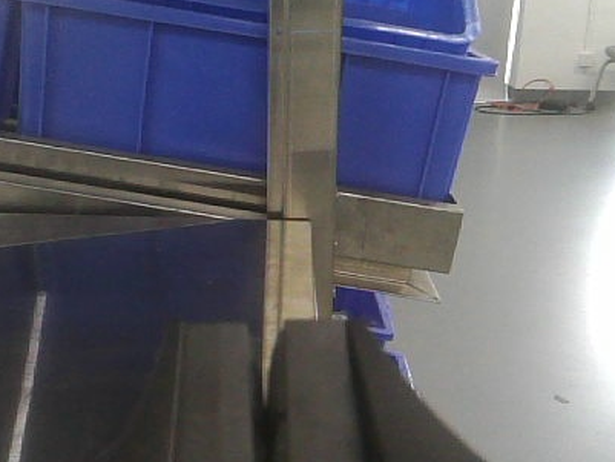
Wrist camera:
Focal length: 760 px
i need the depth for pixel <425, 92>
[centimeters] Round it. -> Around 75 cm.
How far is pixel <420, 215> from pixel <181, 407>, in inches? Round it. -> Close to 27 in.
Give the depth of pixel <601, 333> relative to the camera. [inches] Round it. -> Approximately 82 in.
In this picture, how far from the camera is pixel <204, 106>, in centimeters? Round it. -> About 75 cm.
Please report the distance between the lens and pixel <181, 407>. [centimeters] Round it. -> 10 cm, roughly.
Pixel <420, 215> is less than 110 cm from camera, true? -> yep
